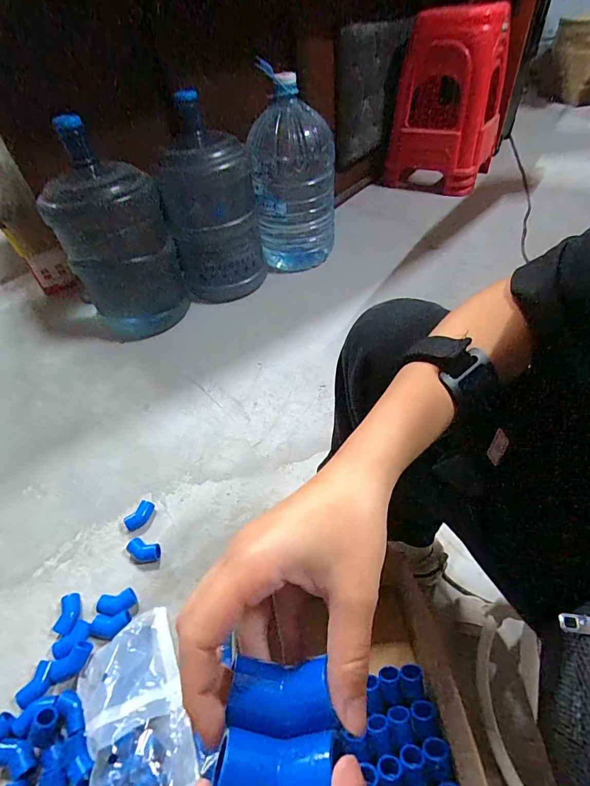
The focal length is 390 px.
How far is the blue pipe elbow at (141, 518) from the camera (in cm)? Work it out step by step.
Edges: (153, 503), (126, 530)
True span ≈ 6.7 cm
Span in pixels = √((153 − 126)² + (530 − 503)²) = 38 px
Depth = focal length × true span ÷ span in pixels = 390 × 6.7 ÷ 38 = 68.8 cm
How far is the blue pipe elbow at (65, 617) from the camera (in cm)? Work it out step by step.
Edges: (75, 592), (62, 636)
True span ≈ 7.0 cm
Span in pixels = √((75 − 62)² + (636 − 592)²) = 46 px
Depth = focal length × true span ÷ span in pixels = 390 × 7.0 ÷ 46 = 59.3 cm
